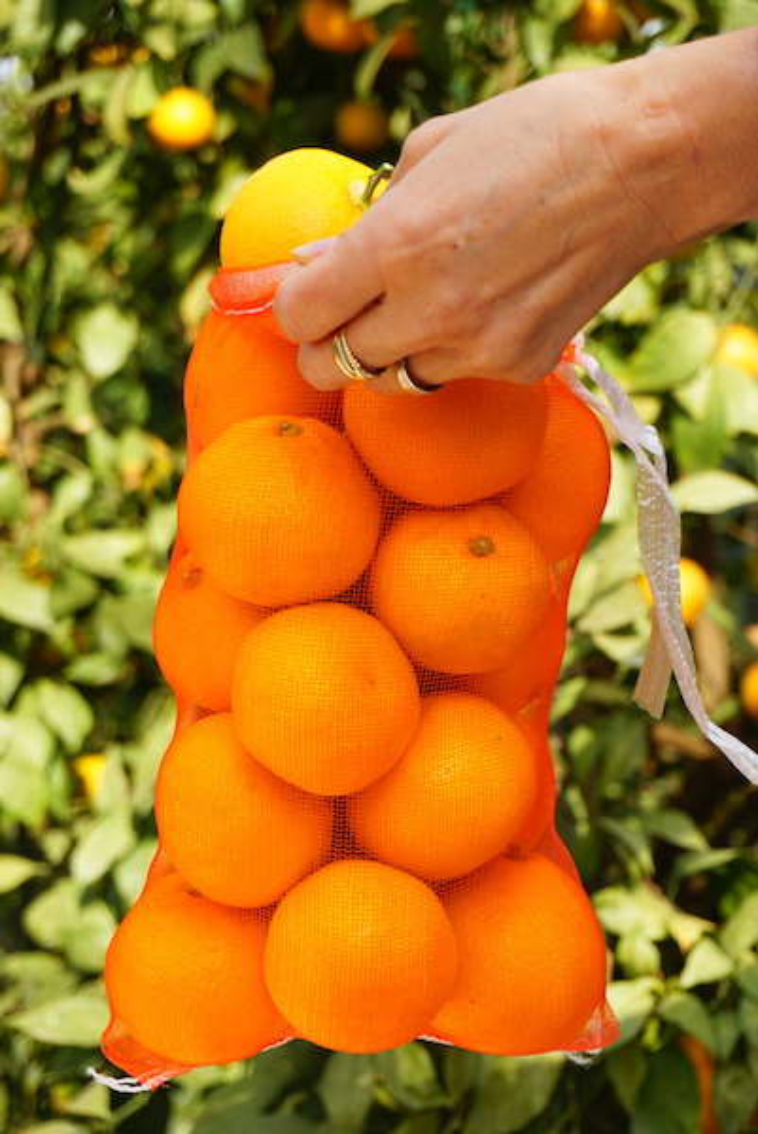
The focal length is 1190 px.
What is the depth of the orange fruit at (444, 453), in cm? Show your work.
Opposite edges: (344, 429), (546, 426)
True span ≈ 10.4 cm
Span in the image = √((546 − 344)² + (429 − 426)²) = 202 px
Distance = focal length × true span ÷ span in the image = 1190 × 10.4 ÷ 202 = 61.3 cm
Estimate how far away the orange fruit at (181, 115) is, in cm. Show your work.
Opposite edges: (147, 119), (216, 119)
True span ≈ 7.4 cm
Span in the image = 216 − 147 = 69 px
Distance = focal length × true span ÷ span in the image = 1190 × 7.4 ÷ 69 = 127.6 cm
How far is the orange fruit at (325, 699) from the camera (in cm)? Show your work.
Opposite edges: (329, 602), (329, 797)
True span ≈ 9.9 cm
Span in the image = 797 − 602 = 195 px
Distance = focal length × true span ÷ span in the image = 1190 × 9.9 ÷ 195 = 60.4 cm
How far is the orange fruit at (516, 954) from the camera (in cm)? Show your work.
Opposite edges: (516, 859), (516, 1055)
True span ≈ 10.6 cm
Span in the image = 1055 − 859 = 196 px
Distance = focal length × true span ÷ span in the image = 1190 × 10.6 ÷ 196 = 64.4 cm
